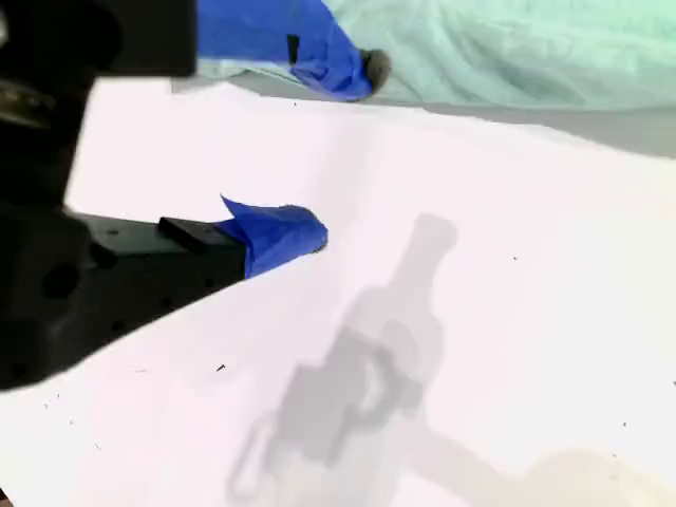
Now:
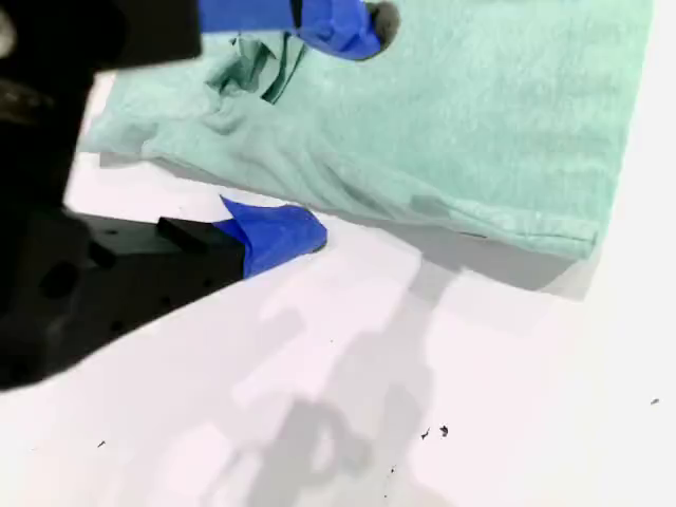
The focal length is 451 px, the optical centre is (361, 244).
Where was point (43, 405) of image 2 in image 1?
[134, 355]
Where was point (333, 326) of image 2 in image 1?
[514, 282]
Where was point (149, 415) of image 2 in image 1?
[258, 376]
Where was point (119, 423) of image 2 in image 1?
[222, 381]
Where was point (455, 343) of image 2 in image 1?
out of view
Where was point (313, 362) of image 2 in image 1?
[483, 328]
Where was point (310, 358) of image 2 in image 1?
[477, 322]
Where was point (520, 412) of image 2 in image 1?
out of view
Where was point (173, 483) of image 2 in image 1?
[291, 457]
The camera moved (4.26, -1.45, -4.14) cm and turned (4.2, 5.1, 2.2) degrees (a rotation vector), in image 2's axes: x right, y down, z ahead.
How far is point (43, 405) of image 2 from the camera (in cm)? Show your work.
Match in image 1: (134, 355)
Lens distortion: too large to triangulate
Depth ~ 24.6 cm
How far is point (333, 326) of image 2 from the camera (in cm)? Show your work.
Match in image 1: (514, 282)
Lens distortion: too large to triangulate
Depth ~ 17.2 cm
